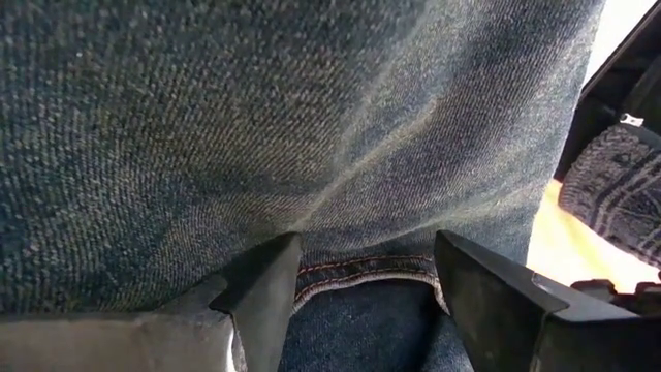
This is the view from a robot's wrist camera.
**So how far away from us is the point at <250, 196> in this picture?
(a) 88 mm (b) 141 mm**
(a)

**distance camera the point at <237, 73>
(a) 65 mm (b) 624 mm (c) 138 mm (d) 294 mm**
(a)

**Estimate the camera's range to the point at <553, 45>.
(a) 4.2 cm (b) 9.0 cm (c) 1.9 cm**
(b)

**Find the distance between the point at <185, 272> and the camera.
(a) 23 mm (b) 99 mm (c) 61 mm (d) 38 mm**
(b)

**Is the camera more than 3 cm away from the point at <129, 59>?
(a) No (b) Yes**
(b)

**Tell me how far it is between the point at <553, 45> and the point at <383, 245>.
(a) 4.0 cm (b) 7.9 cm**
(b)

